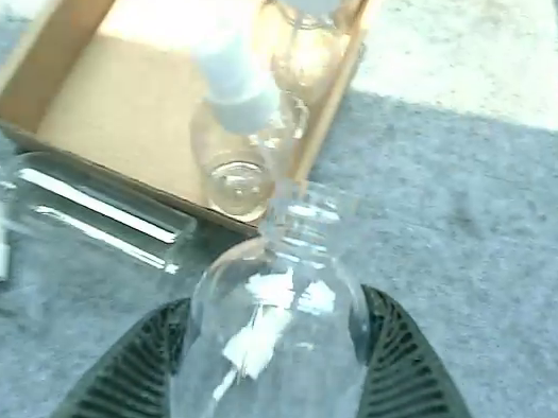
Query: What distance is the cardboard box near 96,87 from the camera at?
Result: 27.3 centimetres
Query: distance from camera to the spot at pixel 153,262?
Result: 25.2 centimetres
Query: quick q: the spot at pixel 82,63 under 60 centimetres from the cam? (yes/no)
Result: yes
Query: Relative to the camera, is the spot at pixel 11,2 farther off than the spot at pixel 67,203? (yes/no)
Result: yes
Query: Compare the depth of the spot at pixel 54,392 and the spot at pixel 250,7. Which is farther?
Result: the spot at pixel 250,7
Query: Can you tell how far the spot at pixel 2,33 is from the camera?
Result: 27.9 centimetres
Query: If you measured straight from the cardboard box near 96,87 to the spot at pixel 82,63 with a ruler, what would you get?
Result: 1.7 centimetres
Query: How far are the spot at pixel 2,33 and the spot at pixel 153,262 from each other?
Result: 16.1 centimetres
